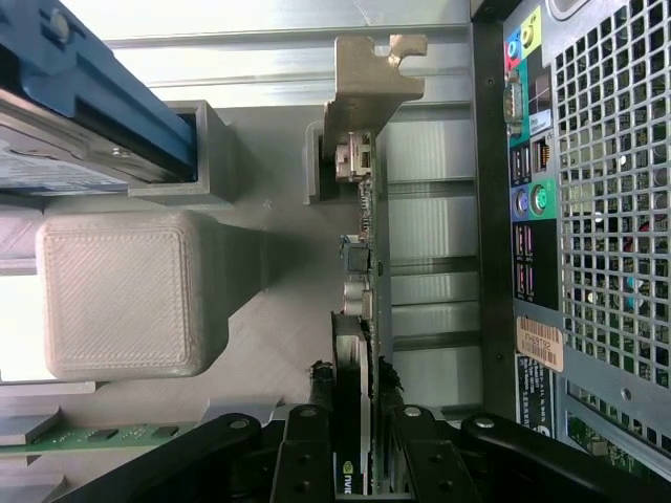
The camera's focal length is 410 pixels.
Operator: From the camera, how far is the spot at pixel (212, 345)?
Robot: Around 0.073 metres.
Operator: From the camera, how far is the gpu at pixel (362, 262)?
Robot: Around 0.140 metres.
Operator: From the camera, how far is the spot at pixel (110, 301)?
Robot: Around 0.067 metres.
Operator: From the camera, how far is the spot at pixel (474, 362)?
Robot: Around 0.218 metres.
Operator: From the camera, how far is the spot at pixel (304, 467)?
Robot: Around 0.080 metres.
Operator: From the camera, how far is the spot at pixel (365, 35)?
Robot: Around 0.210 metres.
